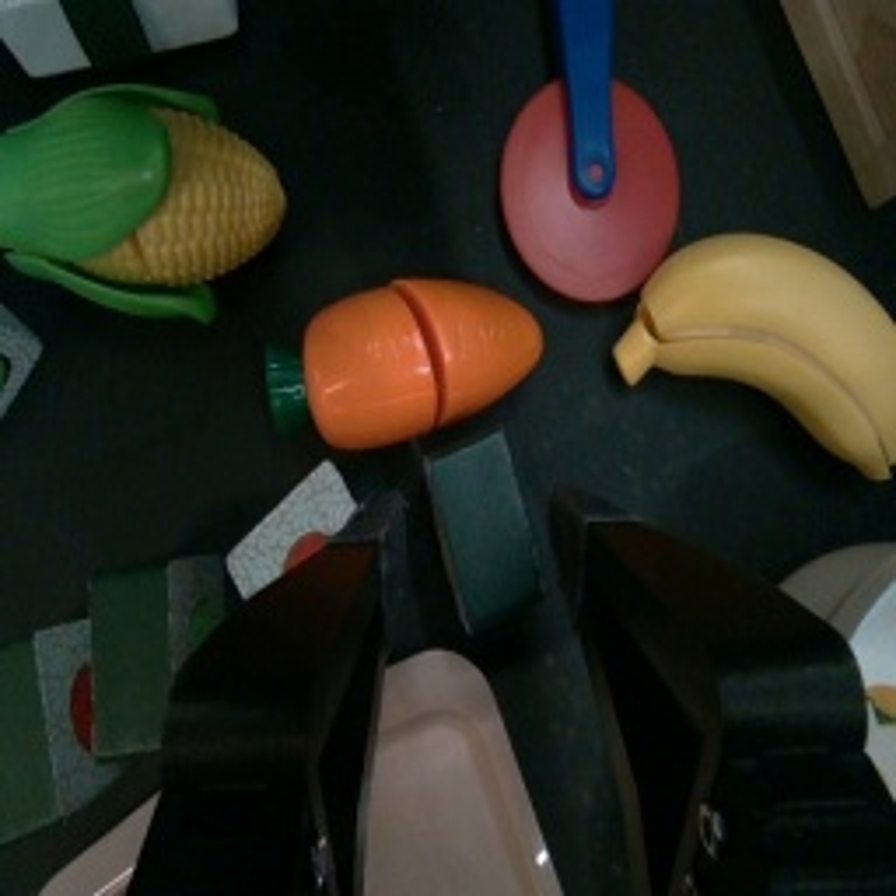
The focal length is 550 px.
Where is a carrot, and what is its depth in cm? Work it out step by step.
Pixel: (414, 358)
Edge pixels: (308, 392), (534, 317)
Apparent size = sqrt((534 - 308)**2 + (392 - 317)**2) = 238 px
Physical size ~ 6.8 cm
Depth = focal length * physical size / apparent size = 550 * 6.8 / 238 = 15.7 cm
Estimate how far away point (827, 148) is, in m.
0.19
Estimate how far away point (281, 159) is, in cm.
18.9
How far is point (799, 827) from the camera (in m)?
0.07
